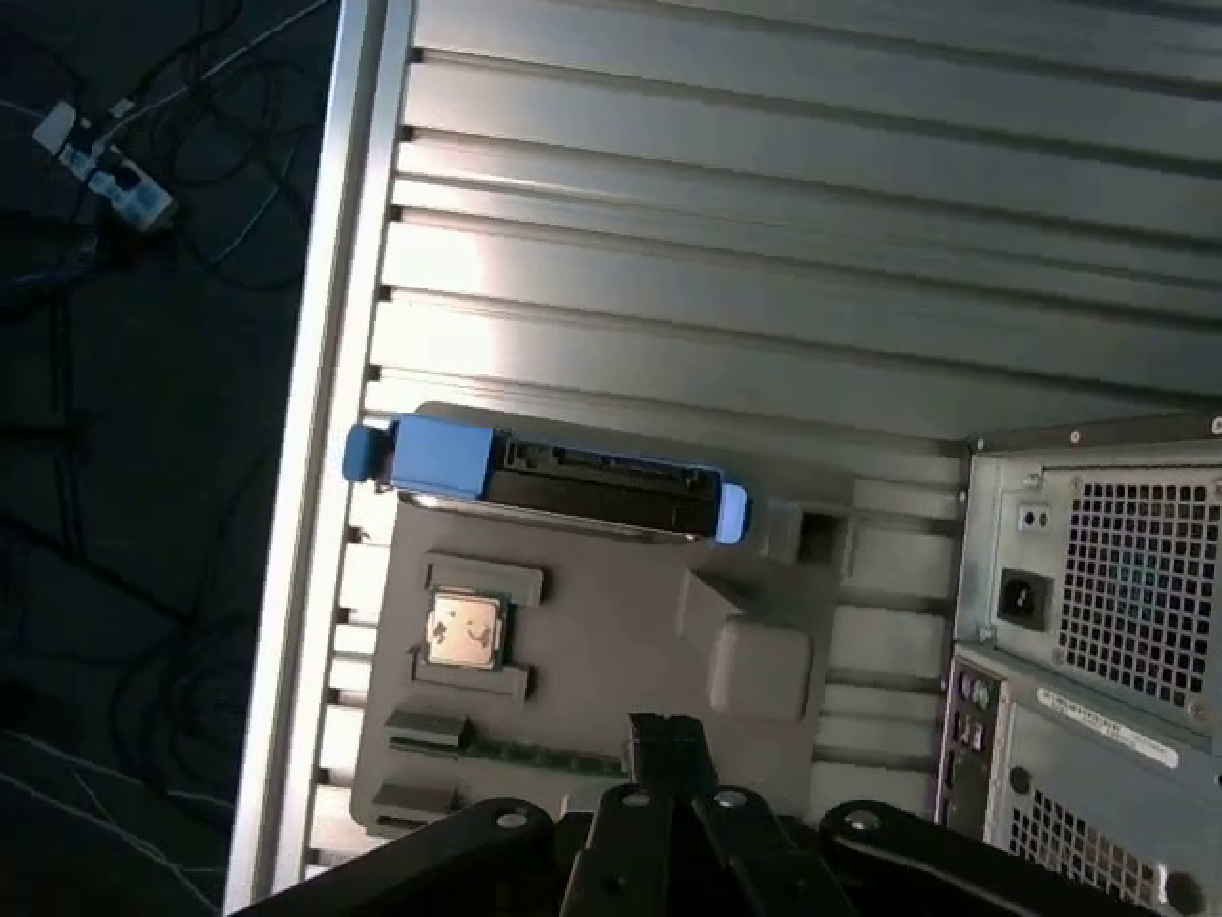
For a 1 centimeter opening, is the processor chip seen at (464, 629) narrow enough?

No

